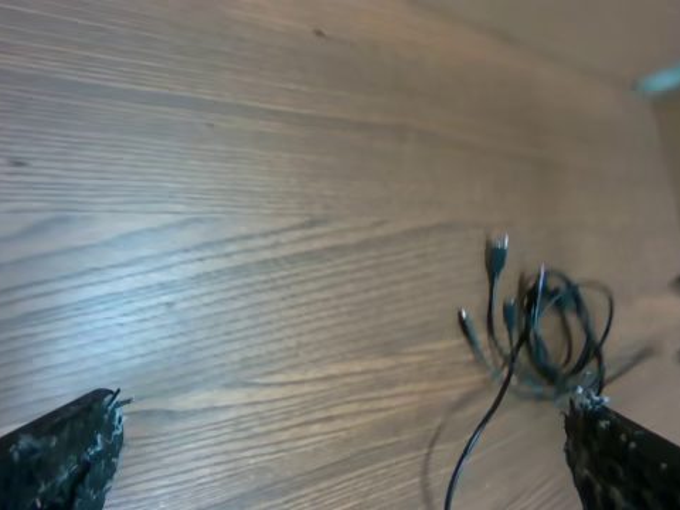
The surface at (104, 459) is how far from the camera? Measure in cm. Leave out the unit.
9.0
Give the depth of the surface at (255, 51) relative to the camera. Measure in cm. Leave out the unit.
38.5
distance the surface at (104, 459) and the surface at (286, 75)
Measure in cm. Leave out the unit.
36.4
Find the difference in distance from the camera, the surface at (286, 75) versus the surface at (585, 439). Measure in cm. Leave out the unit.
31.0
Quick one: the surface at (233, 468) or the surface at (619, 170), which is farther out from the camera?
surface at (619, 170)
